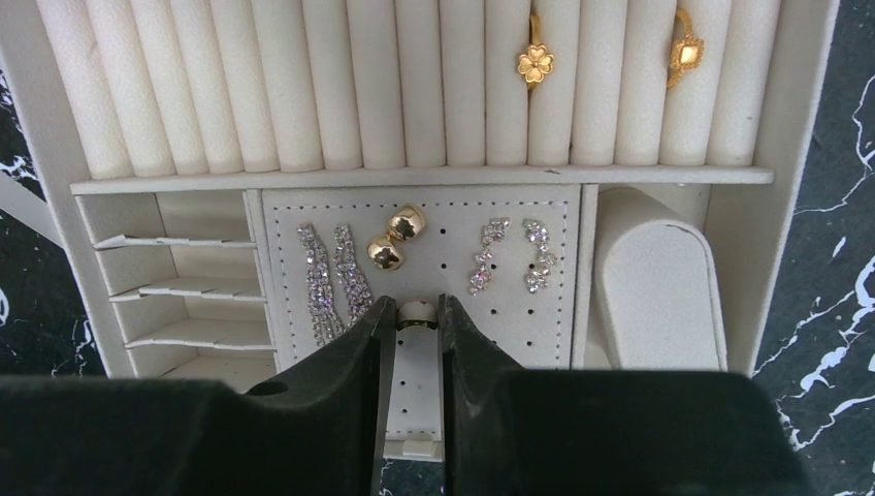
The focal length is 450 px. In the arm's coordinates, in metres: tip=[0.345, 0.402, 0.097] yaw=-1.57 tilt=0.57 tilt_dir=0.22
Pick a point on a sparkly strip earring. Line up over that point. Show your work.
Sparkly strip earring: at (496, 227)
Spot straight below the gripper: (414, 305)
Gap right in the image ≈ 0.026 m
Gap up in the image ≈ 0.027 m
Image right, in the arm's axes = (cos(yaw), sin(yaw)) = (cos(-1.57), sin(-1.57)) = (0.001, -1.000)
Image up, in the arm's axes = (-sin(yaw), cos(yaw)) = (1.000, 0.001)
Move = gap right * image right + gap up * image up = 0.026 * (0.001, -1.000) + 0.027 * (1.000, 0.001) = (0.027, -0.026) m
New position = tip + move = (0.345, 0.402) + (0.027, -0.026) = (0.372, 0.376) m
Distance to move = sqrt(0.027^2 + (-0.026)^2) = 0.037 m
Lined up to begin with (within 0.02 m)? 0.037 >= 0.02, so no
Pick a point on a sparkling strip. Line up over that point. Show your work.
Sparkling strip: at (348, 271)
Spot straight below the gripper: (414, 305)
Gap right in the image ≈ -0.022 m
Gap up in the image ≈ 0.011 m
Image right, in the arm's axes = (cos(yaw), sin(yaw)) = (cos(-1.57), sin(-1.57)) = (0.001, -1.000)
Image up, in the arm's axes = (-sin(yaw), cos(yaw)) = (1.000, 0.001)
Move = gap right * image right + gap up * image up = -0.022 * (0.001, -1.000) + 0.011 * (1.000, 0.001) = (0.011, 0.022) m
New position = tip + move = (0.345, 0.402) + (0.011, 0.022) = (0.356, 0.424) m
Distance to move = sqrt(0.011^2 + 0.022^2) = 0.025 m
Lined up to begin with (within 0.02 m)? 0.025 >= 0.02, so no
